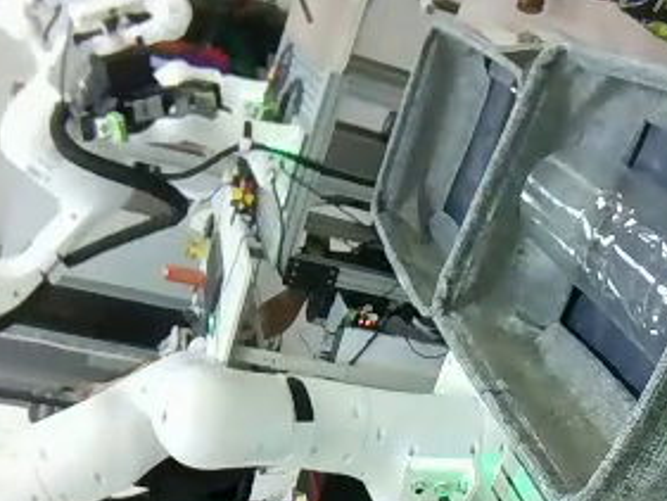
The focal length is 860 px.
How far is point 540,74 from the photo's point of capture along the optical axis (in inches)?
23.37

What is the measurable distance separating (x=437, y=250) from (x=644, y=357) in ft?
1.209

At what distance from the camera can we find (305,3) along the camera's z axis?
7.897 feet

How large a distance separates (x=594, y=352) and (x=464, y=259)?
119mm

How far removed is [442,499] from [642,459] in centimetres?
65.1

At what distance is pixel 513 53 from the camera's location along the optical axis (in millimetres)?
694

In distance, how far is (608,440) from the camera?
1.633 feet

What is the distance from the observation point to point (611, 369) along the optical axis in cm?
55.6

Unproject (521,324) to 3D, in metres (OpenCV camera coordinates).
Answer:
(0.140, 0.055, 0.632)

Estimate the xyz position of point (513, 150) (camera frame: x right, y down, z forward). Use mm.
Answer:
(130, -74, 616)

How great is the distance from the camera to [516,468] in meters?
0.918

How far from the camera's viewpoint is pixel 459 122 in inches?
35.77

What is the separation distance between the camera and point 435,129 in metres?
0.924

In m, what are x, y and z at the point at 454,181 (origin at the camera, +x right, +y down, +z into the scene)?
(0.128, -0.074, 0.912)

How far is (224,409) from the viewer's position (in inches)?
35.77
